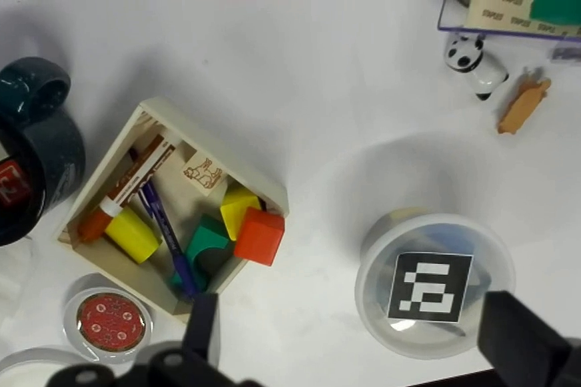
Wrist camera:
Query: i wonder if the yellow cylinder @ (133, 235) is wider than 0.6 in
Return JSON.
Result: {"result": true}
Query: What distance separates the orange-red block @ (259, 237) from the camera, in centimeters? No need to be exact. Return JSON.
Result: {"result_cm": 35}
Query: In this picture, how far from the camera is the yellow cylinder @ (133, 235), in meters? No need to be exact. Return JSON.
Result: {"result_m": 0.41}
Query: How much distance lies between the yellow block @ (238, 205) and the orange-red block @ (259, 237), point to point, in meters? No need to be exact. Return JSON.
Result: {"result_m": 0.04}
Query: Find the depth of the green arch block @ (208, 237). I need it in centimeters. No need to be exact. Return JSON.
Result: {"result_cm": 41}
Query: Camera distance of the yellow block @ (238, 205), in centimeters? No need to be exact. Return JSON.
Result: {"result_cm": 37}
